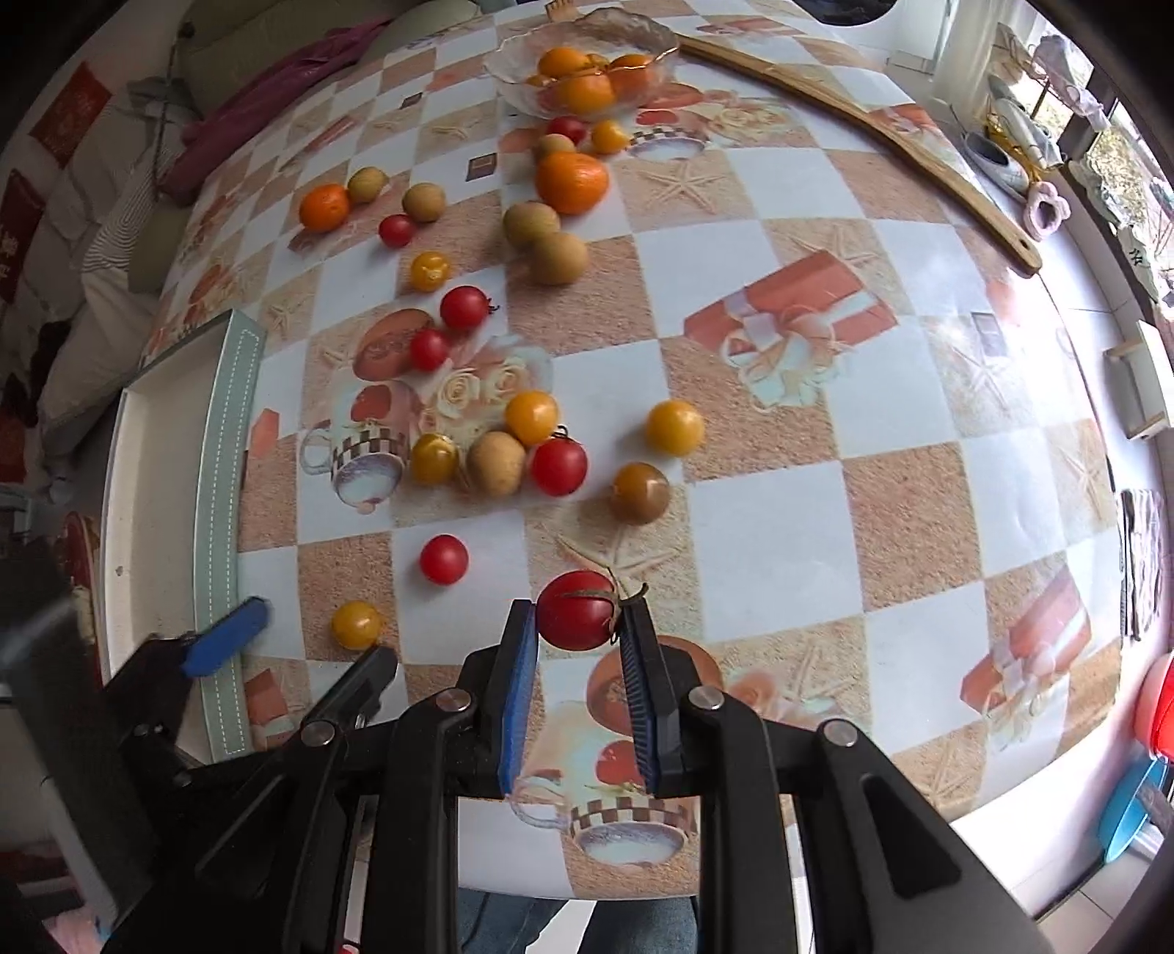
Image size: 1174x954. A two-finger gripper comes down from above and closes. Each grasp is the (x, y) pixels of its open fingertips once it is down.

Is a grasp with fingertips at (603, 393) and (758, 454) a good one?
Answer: Yes

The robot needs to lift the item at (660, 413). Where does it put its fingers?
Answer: [[620, 434], [729, 437]]

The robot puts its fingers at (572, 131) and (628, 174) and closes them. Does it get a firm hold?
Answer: No

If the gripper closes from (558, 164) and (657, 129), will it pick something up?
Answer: Yes

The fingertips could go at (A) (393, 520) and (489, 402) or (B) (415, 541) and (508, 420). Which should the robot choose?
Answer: A

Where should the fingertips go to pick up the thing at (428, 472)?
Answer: [[421, 510], [463, 418]]

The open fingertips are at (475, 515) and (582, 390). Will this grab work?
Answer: Yes

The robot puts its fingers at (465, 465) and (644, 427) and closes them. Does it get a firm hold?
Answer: No

